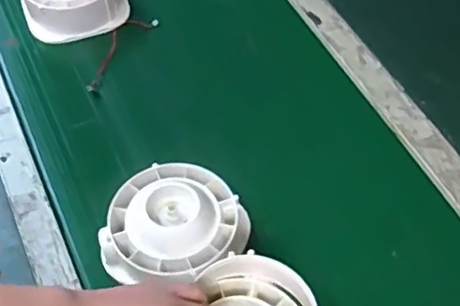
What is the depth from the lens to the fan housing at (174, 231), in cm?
61.5
